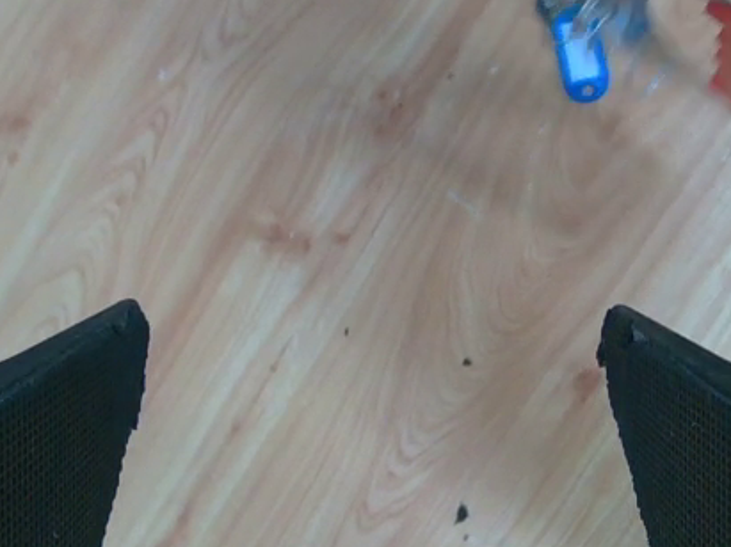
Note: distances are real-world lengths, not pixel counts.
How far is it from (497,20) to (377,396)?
202mm

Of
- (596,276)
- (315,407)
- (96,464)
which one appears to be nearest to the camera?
(96,464)

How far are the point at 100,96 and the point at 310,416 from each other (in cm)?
21.6

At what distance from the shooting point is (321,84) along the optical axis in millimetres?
406

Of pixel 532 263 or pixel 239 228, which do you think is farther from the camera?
pixel 239 228

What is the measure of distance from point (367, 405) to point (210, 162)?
0.15m

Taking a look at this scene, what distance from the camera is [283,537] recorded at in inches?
15.84

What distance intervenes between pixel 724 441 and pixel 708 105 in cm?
31.0

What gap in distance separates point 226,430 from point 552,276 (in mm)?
187

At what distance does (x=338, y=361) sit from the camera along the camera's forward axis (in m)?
0.40

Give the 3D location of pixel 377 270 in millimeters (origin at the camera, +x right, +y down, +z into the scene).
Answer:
(6, -2, 396)

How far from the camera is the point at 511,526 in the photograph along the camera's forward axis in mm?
378

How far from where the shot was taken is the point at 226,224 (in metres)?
0.41

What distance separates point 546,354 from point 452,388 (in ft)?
0.16

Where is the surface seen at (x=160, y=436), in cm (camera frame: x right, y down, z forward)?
(-11.0, 8.7, 41.9)

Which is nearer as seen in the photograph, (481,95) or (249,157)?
(481,95)

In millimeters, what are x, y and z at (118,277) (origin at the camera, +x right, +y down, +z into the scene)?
(-137, 2, 427)

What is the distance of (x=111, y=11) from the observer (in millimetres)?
434

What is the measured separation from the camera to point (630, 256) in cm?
36.9

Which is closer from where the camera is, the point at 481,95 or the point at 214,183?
the point at 481,95

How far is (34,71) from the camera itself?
0.44 m

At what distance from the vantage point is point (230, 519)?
0.41 meters

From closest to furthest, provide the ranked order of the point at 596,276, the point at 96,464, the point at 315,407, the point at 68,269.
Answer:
the point at 96,464, the point at 596,276, the point at 315,407, the point at 68,269
